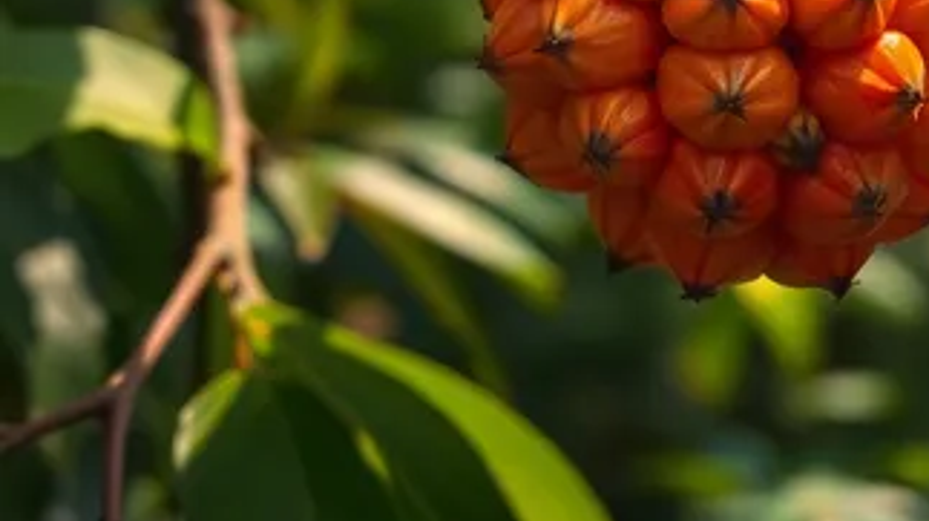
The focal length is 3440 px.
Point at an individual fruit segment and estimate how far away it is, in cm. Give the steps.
Pixel: (729, 96)
Edges: (657, 87), (795, 102)
Size in pixels = sqrt((795 - 657)**2 + (102 - 87)**2) = 139 px
True size ~ 1.9 cm
Depth = focal length * true size / size in pixels = 3440 * 1.9 / 139 = 47.0 cm
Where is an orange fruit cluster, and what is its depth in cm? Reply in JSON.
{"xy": [734, 15], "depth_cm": 46.0}
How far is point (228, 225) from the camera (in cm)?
55.4
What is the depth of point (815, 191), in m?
0.467
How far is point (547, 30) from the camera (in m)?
0.470
